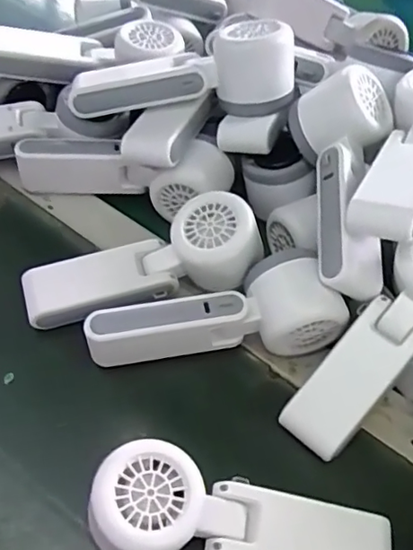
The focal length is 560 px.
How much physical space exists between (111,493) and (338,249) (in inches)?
7.58

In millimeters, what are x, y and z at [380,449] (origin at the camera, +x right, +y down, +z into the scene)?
(106, 109, 344)

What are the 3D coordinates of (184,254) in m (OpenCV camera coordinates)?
(-0.015, -0.013, 0.373)

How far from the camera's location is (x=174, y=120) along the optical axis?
417mm

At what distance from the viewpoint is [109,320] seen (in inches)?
13.56

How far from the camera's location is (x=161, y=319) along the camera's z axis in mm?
346

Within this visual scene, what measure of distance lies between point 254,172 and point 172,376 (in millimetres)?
168

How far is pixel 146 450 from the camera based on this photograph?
286mm

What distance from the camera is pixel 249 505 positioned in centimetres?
29.8

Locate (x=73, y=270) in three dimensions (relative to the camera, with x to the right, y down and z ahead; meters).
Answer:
(-0.093, -0.002, 0.385)

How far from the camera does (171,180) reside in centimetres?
42.0

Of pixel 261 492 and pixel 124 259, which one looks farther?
pixel 124 259

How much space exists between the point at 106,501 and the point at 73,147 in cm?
27.1

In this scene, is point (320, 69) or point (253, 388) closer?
point (253, 388)

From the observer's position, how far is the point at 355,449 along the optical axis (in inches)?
13.50

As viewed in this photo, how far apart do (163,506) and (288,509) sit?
72 millimetres

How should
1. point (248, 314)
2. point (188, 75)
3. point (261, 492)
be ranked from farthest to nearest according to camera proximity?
point (188, 75) → point (248, 314) → point (261, 492)

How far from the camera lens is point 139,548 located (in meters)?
0.26

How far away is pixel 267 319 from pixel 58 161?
0.659ft

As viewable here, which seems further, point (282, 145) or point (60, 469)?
point (282, 145)

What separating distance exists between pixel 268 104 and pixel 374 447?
0.25 m

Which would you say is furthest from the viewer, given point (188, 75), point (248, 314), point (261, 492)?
point (188, 75)

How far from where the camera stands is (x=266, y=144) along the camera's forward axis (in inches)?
16.53
